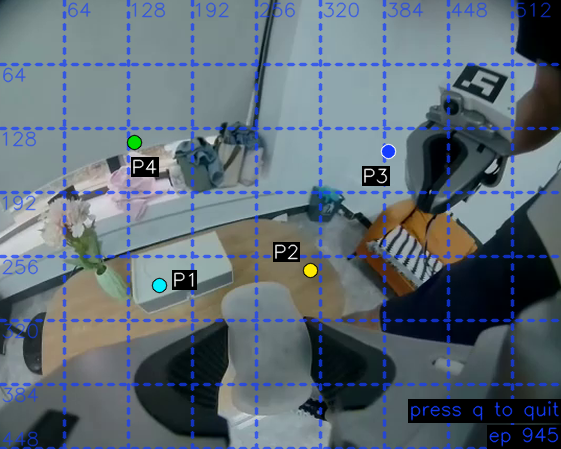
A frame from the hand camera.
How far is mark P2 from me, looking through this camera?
51.1 centimetres
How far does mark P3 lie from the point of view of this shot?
126.3 centimetres
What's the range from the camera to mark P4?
63.8 centimetres
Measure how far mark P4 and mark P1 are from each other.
89.3 centimetres
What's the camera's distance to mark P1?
29.2 centimetres
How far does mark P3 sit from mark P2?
143.3 centimetres
